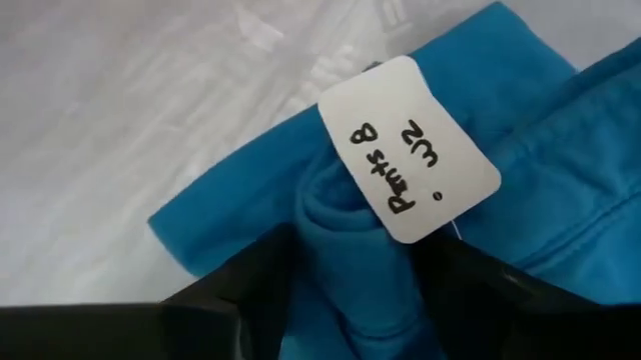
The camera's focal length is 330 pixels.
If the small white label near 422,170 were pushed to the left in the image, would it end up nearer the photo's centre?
yes
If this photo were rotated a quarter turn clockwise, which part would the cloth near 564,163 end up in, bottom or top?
bottom
